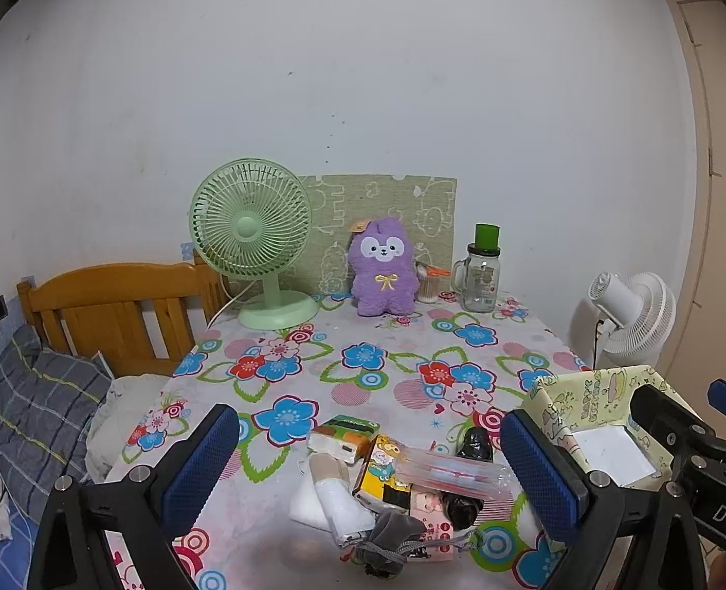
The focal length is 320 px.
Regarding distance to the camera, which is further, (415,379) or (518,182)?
(518,182)

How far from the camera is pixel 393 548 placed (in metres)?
0.178

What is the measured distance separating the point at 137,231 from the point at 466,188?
0.853 m

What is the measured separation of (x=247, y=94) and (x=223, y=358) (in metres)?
0.586

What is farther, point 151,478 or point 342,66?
point 342,66

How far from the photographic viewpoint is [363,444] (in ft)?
0.926

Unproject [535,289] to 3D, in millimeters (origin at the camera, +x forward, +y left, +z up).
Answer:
(805, -488, 23)

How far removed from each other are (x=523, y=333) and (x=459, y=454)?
1.262 feet

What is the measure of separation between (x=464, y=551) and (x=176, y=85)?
1002 millimetres

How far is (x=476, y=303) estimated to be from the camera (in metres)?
0.657

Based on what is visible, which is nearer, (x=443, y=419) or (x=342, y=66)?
(x=443, y=419)

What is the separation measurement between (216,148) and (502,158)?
68.8cm

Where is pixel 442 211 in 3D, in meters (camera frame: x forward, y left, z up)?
(0.726, -0.190, 0.203)

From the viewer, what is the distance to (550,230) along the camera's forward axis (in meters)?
0.745

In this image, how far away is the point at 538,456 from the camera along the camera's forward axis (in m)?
0.073

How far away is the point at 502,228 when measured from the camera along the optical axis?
74.4 cm

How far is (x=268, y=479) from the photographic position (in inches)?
11.04

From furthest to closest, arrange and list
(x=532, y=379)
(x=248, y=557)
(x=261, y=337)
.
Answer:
(x=261, y=337)
(x=532, y=379)
(x=248, y=557)

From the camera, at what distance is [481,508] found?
219 mm

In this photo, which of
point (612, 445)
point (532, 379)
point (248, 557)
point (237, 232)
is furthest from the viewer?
point (237, 232)

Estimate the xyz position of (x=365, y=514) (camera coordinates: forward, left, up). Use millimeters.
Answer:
(216, -2, -180)

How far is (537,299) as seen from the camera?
2.676 feet

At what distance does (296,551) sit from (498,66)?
96.7cm
